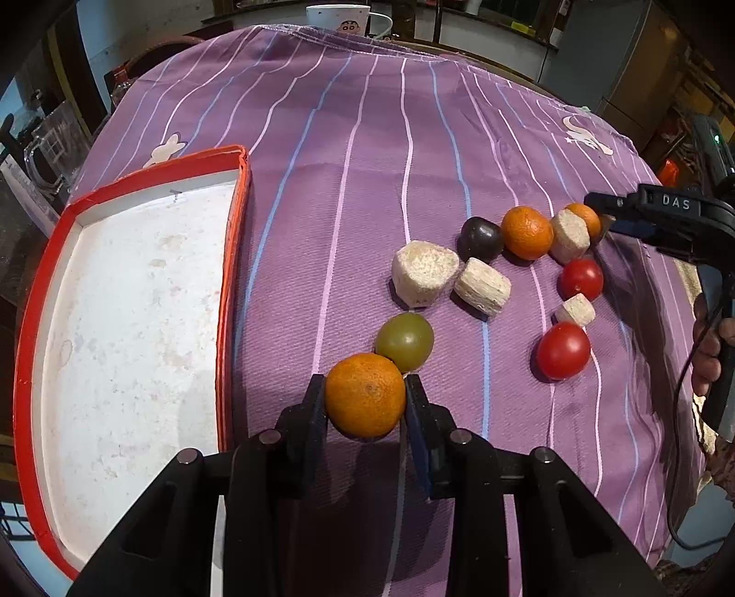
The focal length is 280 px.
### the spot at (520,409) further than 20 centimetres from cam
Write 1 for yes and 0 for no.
0

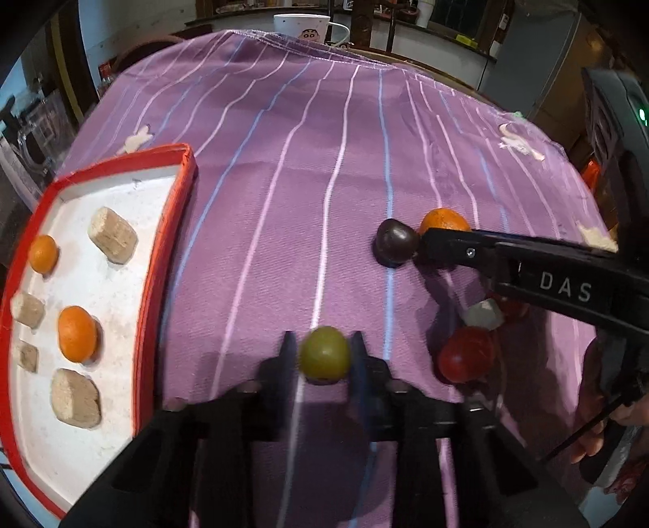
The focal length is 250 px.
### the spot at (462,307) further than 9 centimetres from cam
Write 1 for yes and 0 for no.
1

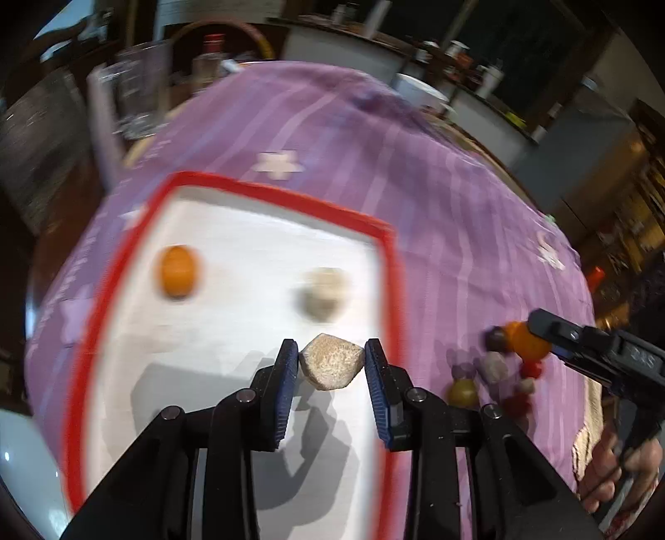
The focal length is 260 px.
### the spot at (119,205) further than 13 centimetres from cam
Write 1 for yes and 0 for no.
1

